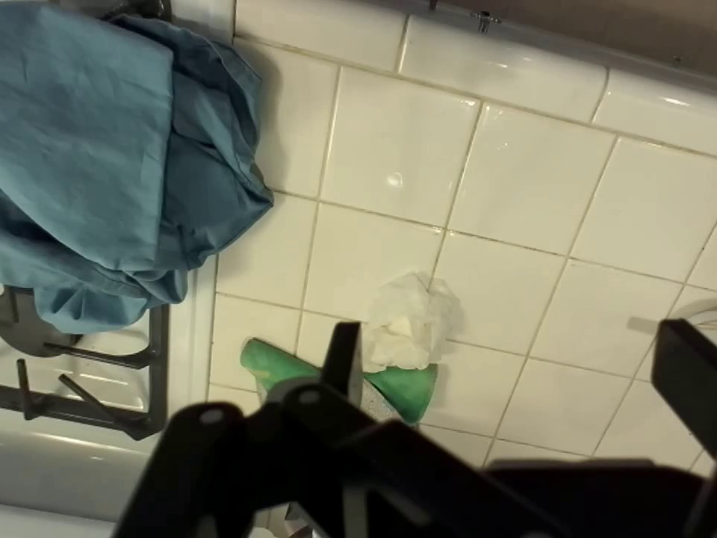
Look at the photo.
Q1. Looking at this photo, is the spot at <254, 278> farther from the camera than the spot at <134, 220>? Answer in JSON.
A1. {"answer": true}

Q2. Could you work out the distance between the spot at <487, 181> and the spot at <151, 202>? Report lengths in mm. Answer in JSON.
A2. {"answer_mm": 247}

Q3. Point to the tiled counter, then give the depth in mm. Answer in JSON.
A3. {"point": [511, 291], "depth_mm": 474}

